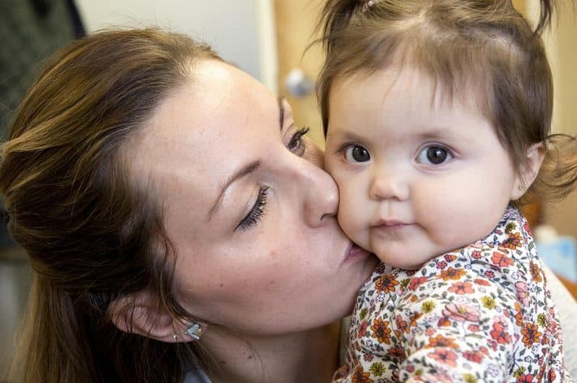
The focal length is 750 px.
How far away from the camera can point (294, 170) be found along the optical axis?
3.37 ft

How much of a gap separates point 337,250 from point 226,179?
179 mm

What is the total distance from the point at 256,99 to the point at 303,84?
2213 mm

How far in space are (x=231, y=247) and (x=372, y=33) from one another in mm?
341

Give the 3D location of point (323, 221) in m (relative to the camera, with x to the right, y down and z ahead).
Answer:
(0.05, 0.04, 1.03)

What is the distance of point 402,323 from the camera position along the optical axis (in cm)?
86

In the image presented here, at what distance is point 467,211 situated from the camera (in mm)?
875

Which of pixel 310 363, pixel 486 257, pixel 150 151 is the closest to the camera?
pixel 486 257

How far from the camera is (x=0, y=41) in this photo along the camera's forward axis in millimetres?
2872

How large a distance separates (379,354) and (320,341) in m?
0.31

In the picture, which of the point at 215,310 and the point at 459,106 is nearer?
the point at 459,106

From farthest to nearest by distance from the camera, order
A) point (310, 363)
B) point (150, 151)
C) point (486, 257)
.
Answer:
point (310, 363) > point (150, 151) > point (486, 257)

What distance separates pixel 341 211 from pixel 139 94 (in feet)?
1.06

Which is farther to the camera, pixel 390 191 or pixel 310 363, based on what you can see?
pixel 310 363

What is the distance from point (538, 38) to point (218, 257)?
1.67ft

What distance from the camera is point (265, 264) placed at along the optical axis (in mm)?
1022

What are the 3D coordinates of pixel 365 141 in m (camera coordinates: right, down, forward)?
(0.10, -0.06, 0.93)

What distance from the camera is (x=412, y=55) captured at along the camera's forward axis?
0.90m

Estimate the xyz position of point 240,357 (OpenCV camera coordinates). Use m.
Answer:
(-0.08, 0.27, 1.23)

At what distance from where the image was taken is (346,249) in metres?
1.02

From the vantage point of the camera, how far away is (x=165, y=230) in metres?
1.05

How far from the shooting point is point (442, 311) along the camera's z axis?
31.2 inches

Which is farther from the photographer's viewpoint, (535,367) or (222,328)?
(222,328)
